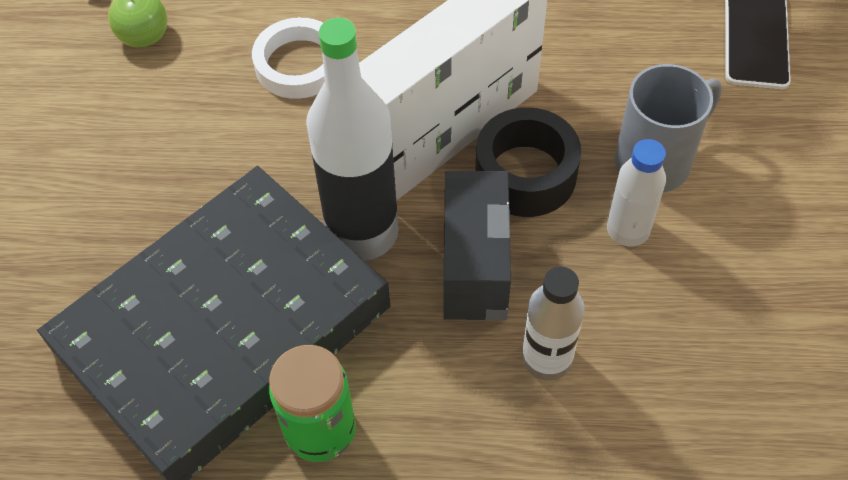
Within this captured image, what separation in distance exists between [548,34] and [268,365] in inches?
21.31

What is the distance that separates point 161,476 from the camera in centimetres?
96.9

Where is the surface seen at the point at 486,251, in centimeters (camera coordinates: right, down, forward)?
(5.9, 1.1, 100.1)

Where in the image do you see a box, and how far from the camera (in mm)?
(213,321), 999 mm

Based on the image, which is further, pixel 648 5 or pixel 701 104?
pixel 648 5

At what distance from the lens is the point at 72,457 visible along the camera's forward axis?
3.226ft

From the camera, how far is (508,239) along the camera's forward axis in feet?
3.31

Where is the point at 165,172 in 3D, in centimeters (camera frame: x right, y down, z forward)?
(-28.4, -7.4, 115.5)

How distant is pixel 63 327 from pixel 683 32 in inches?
30.36

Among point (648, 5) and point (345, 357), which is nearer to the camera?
point (345, 357)

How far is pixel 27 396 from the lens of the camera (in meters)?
1.02

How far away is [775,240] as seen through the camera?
1094 millimetres

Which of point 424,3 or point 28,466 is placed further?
point 424,3

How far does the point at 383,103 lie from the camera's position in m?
0.95

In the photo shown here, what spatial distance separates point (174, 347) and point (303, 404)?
173mm

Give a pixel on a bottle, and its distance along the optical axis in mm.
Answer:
(637, 194), 1015 mm

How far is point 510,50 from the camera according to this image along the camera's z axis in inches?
43.15

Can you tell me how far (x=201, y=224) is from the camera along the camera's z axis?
41.61 inches

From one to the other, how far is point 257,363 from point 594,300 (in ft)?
1.12
